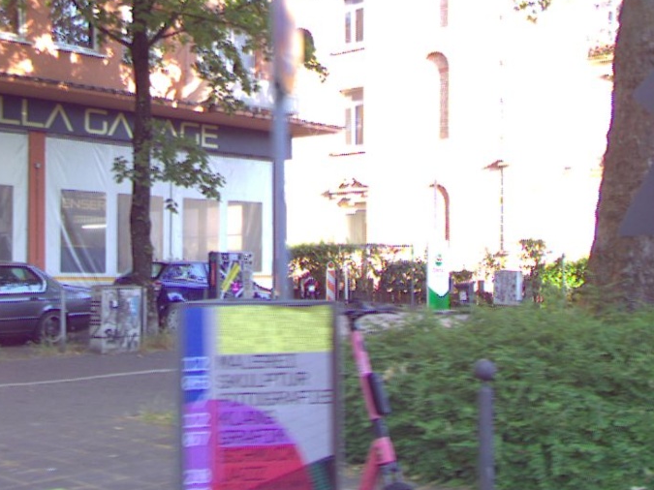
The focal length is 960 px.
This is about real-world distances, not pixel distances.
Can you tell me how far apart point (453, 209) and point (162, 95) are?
53.9 feet

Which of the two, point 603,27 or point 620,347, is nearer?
point 620,347

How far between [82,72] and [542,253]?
14950 millimetres

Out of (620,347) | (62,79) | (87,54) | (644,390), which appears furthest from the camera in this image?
(87,54)

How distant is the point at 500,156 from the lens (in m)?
33.2

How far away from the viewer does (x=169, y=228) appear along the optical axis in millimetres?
21287

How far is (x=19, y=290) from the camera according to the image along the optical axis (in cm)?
1528

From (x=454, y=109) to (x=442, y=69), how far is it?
1568 mm

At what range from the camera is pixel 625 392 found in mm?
6890

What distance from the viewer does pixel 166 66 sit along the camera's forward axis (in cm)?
2096

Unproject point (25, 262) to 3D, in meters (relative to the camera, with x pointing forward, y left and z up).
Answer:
(15.64, 5.07, -0.29)

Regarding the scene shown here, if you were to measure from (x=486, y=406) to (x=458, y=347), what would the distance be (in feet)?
2.66

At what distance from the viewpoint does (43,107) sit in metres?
18.4

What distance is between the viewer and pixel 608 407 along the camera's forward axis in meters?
6.65

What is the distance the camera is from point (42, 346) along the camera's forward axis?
14320 millimetres

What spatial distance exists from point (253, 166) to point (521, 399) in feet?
56.2

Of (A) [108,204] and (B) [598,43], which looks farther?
(B) [598,43]

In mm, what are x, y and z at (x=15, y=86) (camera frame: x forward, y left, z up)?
(17600, 5913, 2903)

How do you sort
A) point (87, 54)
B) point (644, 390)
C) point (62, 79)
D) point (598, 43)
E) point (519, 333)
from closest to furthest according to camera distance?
1. point (644, 390)
2. point (519, 333)
3. point (62, 79)
4. point (87, 54)
5. point (598, 43)

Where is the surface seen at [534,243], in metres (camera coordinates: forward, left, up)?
(29.15, -5.79, 0.02)

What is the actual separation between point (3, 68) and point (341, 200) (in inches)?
819

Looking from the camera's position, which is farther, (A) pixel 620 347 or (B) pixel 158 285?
(B) pixel 158 285

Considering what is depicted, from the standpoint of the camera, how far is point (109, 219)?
65.2 feet
